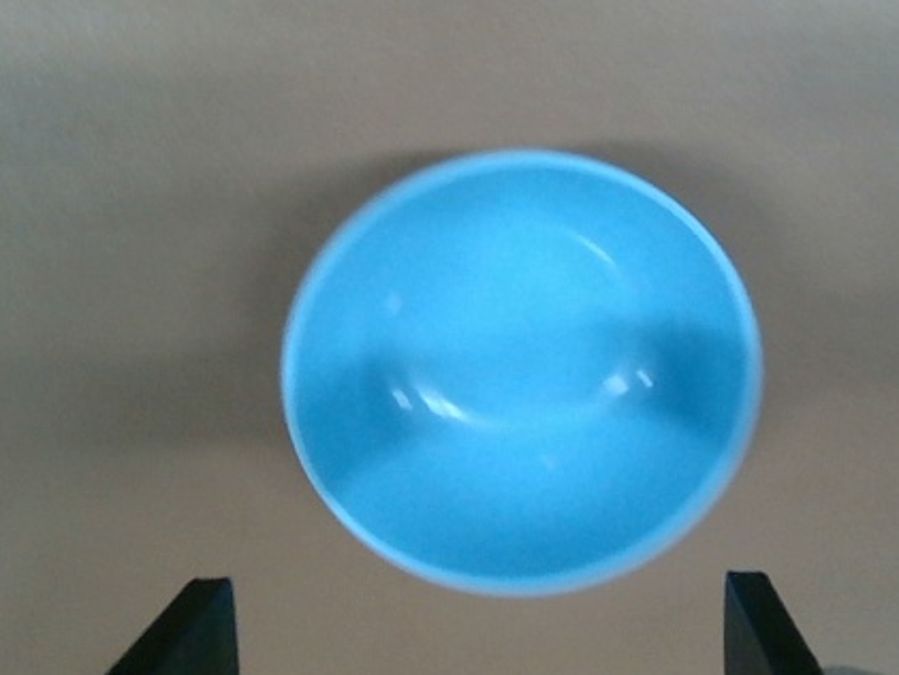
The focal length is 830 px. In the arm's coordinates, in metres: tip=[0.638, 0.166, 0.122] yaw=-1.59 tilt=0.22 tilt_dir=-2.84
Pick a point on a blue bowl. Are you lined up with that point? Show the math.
Blue bowl: at (522, 349)
Where the gripper would land: (478, 360)
Gap right in the image ≈ 0.014 m
Gap up in the image ≈ 0.003 m
Image right, in the arm's axes = (cos(yaw), sin(yaw)) = (cos(-1.59), sin(-1.59)) = (-0.019, -1.000)
Image up, in the arm's axes = (-sin(yaw), cos(yaw)) = (1.000, -0.019)
Move = gap right × image right + gap up × image up = 0.014 × (-0.019, -1.000) + 0.003 × (1.000, -0.019) = (0.003, -0.014) m
Goal = tip + move = (0.638, 0.166) + (0.003, -0.014) = (0.641, 0.152) m
Length of the move = √(0.003² + (-0.014)²) = 0.014 m
Lined up (within 0.02 m)? 0.014 < 0.02, so yes
